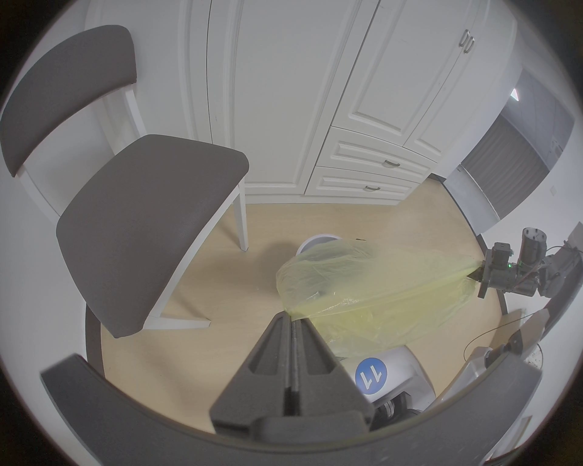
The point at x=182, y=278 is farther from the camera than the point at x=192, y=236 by 0.33 m.
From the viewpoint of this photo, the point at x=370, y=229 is 0.87 m away.
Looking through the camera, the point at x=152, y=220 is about 0.19 m away.
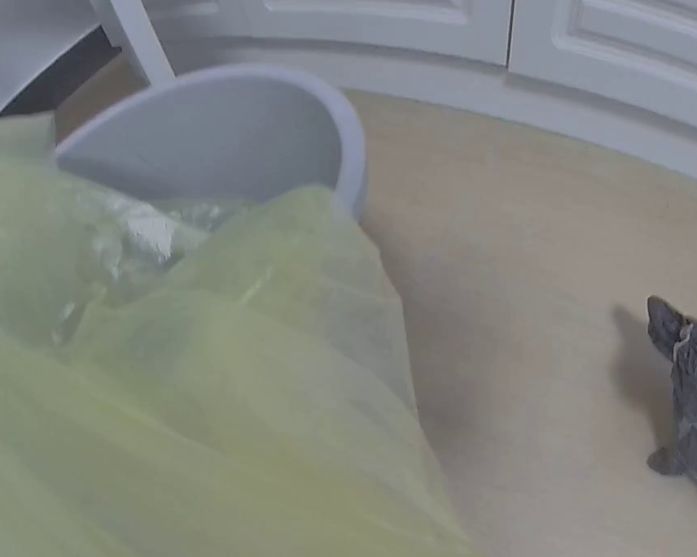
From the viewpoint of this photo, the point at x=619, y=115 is 0.44 m away.
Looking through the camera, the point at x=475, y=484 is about 0.30 m away.
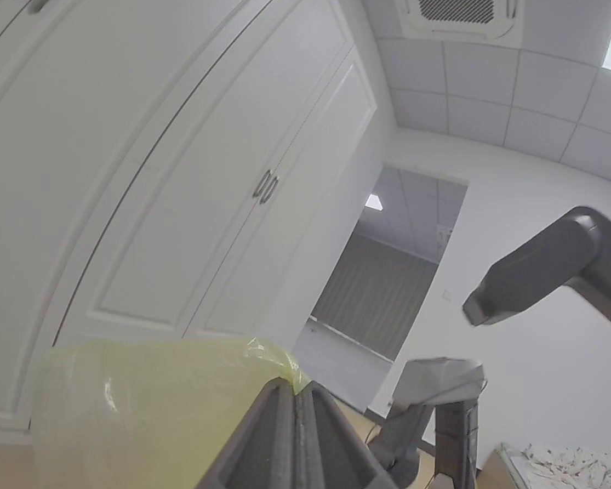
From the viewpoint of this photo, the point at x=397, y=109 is 2.88 m away.
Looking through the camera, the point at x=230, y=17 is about 0.59 m away.
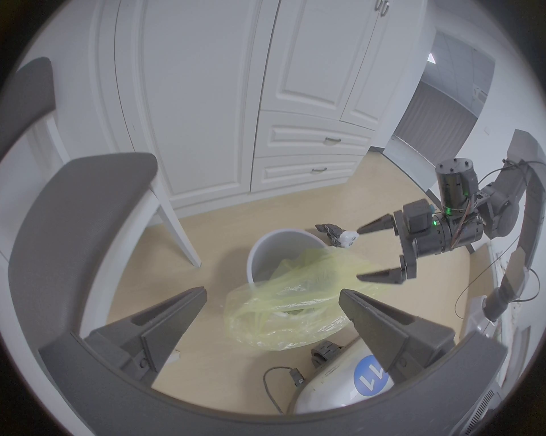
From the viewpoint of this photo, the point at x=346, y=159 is 0.82 m away.
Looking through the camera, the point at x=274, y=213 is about 0.74 m away.
